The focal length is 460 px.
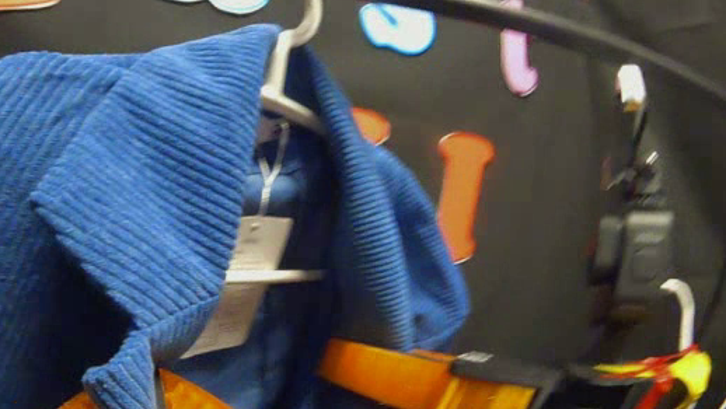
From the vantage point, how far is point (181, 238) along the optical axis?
12.1 cm

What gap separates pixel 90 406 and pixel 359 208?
160 millimetres

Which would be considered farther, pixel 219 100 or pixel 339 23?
pixel 339 23

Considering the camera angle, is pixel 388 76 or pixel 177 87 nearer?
pixel 177 87

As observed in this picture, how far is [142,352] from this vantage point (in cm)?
10.4

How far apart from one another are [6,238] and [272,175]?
0.464 feet

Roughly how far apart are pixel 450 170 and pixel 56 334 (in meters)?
0.878

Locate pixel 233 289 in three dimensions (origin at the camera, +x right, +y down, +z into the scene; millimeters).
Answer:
(-65, 51, 225)

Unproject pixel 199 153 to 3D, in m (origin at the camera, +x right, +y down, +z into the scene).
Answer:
(-0.048, -0.017, 0.125)

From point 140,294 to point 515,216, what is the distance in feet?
3.492

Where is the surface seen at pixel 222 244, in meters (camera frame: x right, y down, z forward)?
(-0.041, 0.014, 0.127)

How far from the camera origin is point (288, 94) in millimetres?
227

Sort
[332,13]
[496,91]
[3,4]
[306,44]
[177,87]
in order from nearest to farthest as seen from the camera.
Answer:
[177,87], [306,44], [3,4], [332,13], [496,91]

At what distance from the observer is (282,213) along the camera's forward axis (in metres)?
0.235

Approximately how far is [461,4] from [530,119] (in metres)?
0.920

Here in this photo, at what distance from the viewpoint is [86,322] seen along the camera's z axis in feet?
0.397

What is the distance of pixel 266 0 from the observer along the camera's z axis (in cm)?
67.6

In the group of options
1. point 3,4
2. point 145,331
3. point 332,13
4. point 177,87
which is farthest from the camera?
point 332,13

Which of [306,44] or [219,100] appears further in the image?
[306,44]

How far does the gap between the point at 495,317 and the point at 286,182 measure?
1.019 meters

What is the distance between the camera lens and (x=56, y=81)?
0.366ft

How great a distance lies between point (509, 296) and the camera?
1121 millimetres

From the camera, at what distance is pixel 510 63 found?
976 mm
